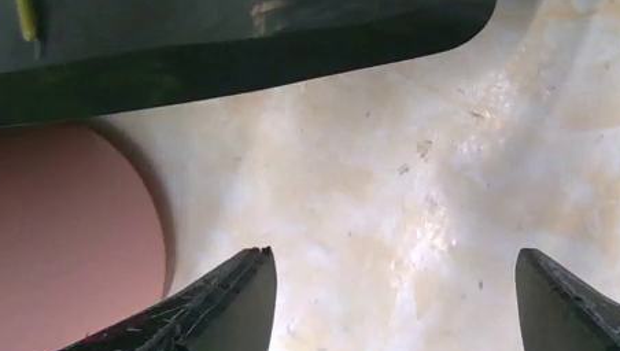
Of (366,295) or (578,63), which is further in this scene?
(366,295)

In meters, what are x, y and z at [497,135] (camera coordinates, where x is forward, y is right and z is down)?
(0.218, 0.071, -0.015)

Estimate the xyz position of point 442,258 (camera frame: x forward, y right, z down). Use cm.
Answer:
(23.4, 5.4, 3.3)

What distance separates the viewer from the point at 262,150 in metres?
0.266

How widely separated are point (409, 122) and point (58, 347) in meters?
0.159

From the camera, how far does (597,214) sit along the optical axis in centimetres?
20.4

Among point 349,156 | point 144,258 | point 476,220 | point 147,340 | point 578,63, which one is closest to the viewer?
point 147,340

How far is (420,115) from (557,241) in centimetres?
7.2

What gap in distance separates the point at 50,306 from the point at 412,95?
0.156 metres

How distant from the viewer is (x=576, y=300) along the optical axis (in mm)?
96

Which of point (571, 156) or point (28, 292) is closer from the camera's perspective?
point (571, 156)

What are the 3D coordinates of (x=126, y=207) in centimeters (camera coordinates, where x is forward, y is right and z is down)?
(27.1, -7.7, 1.4)

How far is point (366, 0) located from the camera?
0.729 ft

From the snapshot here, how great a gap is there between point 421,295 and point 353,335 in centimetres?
3.7

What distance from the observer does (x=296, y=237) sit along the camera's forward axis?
263 millimetres

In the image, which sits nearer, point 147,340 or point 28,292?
point 147,340

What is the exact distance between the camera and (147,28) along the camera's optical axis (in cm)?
27.9

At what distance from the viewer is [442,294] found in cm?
23.6

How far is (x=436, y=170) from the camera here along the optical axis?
0.231 meters

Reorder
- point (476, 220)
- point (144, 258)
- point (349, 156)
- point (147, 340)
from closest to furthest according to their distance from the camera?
point (147, 340)
point (476, 220)
point (349, 156)
point (144, 258)

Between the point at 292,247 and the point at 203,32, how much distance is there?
10.1 cm

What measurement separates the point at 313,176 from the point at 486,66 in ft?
0.282

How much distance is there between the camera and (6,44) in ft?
1.038
